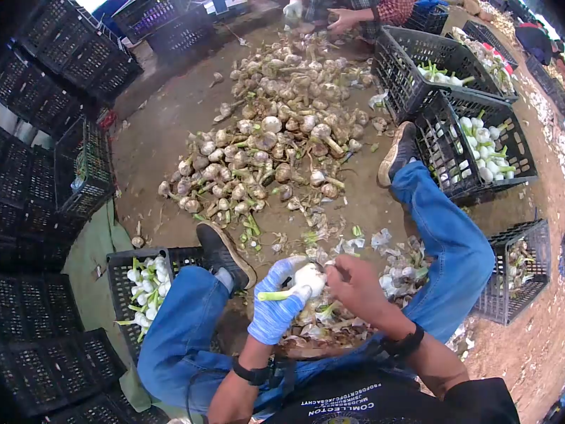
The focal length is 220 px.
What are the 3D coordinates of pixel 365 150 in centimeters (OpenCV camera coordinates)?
(29.3, -21.8, 70.8)

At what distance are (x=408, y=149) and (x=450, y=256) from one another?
376 mm

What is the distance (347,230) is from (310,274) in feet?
1.19

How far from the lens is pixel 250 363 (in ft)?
0.94

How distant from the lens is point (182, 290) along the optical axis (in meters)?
0.47

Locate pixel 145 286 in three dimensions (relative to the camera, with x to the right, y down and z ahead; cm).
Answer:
(-44.9, 23.8, 57.5)

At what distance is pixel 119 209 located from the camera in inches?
32.39

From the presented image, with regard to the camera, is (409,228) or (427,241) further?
(409,228)

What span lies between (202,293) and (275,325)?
28.3cm

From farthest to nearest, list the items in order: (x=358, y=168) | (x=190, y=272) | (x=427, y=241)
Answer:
(x=358, y=168), (x=190, y=272), (x=427, y=241)

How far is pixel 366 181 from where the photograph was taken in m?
0.69

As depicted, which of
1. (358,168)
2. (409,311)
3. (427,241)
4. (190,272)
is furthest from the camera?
(358,168)

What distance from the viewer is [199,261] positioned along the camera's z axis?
673mm

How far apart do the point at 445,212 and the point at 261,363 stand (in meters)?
0.51

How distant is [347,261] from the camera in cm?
31.8

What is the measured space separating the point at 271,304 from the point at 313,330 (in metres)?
0.41

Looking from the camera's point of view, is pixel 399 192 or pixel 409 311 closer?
pixel 409 311

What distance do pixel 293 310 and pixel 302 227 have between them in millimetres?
418

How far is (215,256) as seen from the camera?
63.8 centimetres

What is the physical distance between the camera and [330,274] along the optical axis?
1.075 ft

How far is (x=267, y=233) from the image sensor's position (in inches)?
27.55

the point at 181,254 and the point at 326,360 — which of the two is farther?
the point at 181,254

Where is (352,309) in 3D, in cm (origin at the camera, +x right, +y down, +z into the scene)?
(10.8, 15.1, 30.0)
